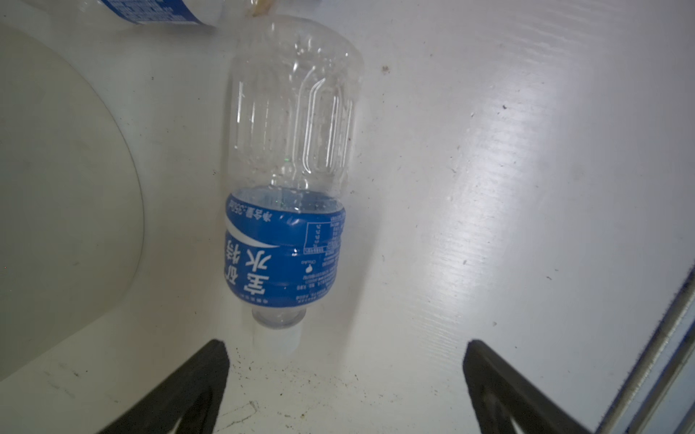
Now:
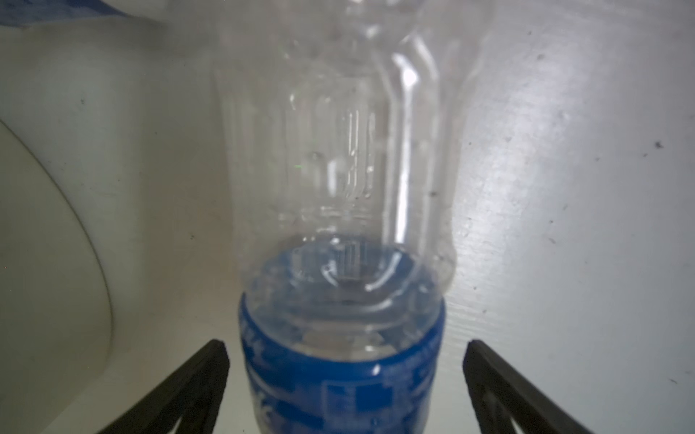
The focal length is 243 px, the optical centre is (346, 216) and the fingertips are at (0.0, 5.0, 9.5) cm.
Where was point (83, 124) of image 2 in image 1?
[150, 92]
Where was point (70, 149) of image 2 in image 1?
[137, 110]
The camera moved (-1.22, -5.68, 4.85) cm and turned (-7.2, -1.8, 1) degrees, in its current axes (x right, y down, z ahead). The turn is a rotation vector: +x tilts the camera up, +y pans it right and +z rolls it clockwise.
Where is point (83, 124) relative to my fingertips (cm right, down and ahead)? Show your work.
In image 1: (150, 92)
Lens distortion: small, but non-square pixels can throw off triangulation
Depth ≈ 10.4 cm
Right of the camera ≈ -11.3 cm
Down from the camera ≈ -3.7 cm
From the fingertips = (right, down, depth) − fingertips = (-11.3, -3.7, 10.4) − (0.0, 5.0, 9.5) = (-11.3, -8.7, 0.9) cm
Is that point where the fingertips would close? no
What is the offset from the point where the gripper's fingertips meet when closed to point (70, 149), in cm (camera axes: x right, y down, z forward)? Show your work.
In image 1: (137, 110)
Lens distortion: small
Without the rotation = (137, 110) rotated by (7.2, 1.8, -1) degrees = (135, 79)
Shift in y = 79 − 149 = -70 px
Pixels from centre = 79 − 216 = -137 px
Depth = (focal length × move down − pixels from centre × move ahead) ÷ shift = (243 × (-5.68) − (-137) × 4.85) ÷ (-70) = (-1380.24 − (-664.45)) ÷ (-70) = -715.79 ÷ (-70) = 10.2 cm
Right of the camera ≈ -11.6 cm
Down from the camera ≈ -2.6 cm
From the fingertips = (right, down, depth) − fingertips = (-11.6, -2.6, 10.2) − (0.0, 5.0, 9.5) = (-11.6, -7.6, 0.7) cm
Is that point where the fingertips would close? no
